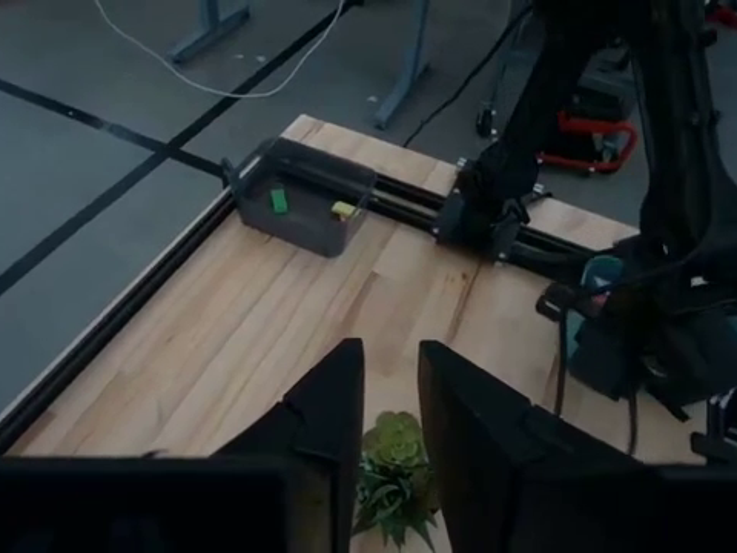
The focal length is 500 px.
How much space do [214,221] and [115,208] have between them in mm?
1385

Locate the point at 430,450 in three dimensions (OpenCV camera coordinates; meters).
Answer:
(0.012, 0.033, 0.095)

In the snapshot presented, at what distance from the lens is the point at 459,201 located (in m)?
0.784

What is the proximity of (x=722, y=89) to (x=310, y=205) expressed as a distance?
3.253 m

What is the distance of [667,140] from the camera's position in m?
0.415

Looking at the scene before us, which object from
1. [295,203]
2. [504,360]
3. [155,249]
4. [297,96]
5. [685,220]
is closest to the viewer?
[685,220]

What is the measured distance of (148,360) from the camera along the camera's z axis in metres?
0.613

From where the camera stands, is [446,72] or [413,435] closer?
[413,435]

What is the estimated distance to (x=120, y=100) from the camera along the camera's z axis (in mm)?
2384

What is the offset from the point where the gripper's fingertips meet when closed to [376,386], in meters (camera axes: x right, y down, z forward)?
(0.003, 0.118, 0.515)

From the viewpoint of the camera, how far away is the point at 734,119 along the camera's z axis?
9.167 feet

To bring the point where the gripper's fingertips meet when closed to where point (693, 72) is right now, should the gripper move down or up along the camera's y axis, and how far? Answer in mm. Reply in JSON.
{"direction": "up", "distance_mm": 184}

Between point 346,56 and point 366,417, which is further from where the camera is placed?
point 346,56

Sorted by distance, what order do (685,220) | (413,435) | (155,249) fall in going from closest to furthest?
(685,220), (413,435), (155,249)

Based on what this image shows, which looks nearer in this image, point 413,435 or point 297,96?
point 413,435

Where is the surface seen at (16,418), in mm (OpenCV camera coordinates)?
(-394, 159, 535)

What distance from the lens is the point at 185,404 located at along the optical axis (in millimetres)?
582

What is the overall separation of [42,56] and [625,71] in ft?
9.604

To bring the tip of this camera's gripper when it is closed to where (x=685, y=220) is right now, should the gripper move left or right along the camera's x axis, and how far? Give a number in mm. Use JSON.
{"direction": "right", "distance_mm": 247}

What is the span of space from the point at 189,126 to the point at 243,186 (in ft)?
5.762

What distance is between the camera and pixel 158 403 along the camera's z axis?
1.901ft

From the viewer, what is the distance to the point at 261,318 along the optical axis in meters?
0.670

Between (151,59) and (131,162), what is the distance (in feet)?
2.967

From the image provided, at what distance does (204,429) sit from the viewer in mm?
565

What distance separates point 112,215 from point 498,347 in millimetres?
1702

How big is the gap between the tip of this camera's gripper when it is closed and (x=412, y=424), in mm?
427

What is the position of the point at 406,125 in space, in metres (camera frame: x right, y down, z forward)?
(0.186, -0.761, 2.516)
